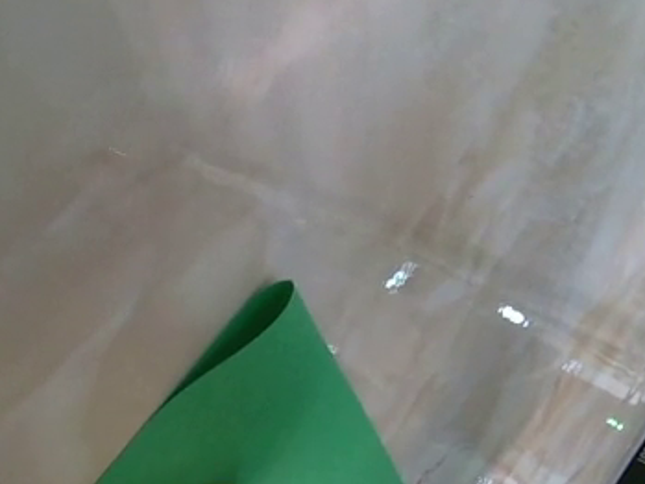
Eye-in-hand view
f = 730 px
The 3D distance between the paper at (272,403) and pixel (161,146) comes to 4 centimetres.
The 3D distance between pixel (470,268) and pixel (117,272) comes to 8 centimetres.
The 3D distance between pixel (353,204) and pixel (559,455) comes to 20 centimetres.
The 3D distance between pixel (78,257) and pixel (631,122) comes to 14 centimetres.
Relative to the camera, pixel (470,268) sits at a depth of 13 centimetres.
